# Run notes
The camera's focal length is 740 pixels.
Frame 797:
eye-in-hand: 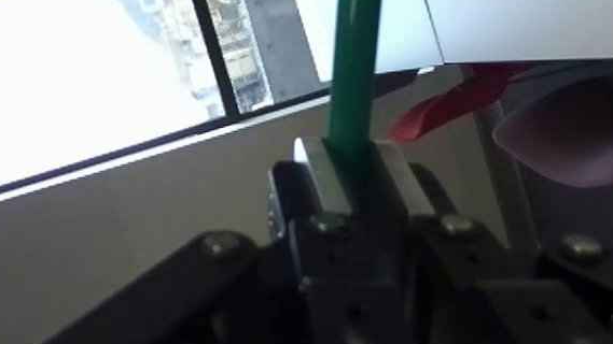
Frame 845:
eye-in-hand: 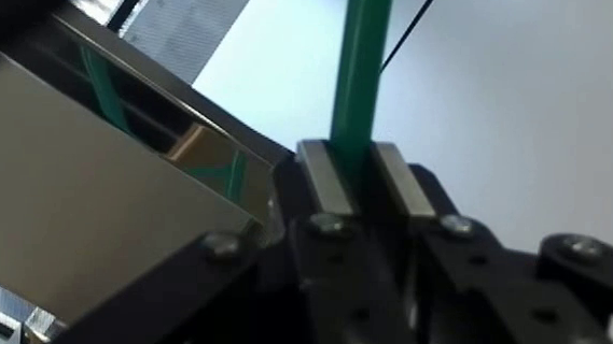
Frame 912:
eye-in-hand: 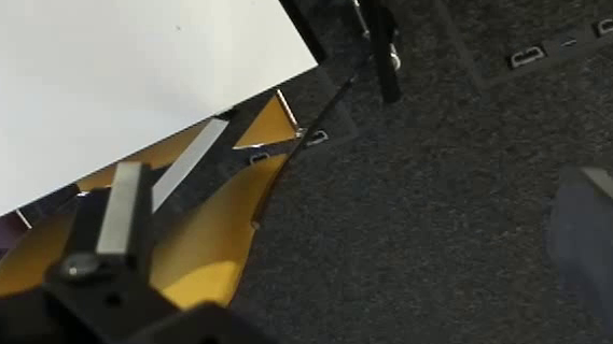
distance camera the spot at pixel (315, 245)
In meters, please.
1.74 metres
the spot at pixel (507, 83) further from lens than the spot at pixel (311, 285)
No
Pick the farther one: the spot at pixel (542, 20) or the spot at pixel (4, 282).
The spot at pixel (542, 20)
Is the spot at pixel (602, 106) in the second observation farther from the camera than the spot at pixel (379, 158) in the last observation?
No
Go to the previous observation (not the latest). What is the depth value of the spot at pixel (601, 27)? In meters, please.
1.30 metres
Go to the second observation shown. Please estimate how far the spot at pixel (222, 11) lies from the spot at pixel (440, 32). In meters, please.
2.17 metres
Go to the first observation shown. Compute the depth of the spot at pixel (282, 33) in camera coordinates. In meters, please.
3.73 metres
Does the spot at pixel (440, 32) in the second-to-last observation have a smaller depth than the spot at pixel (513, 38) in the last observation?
No
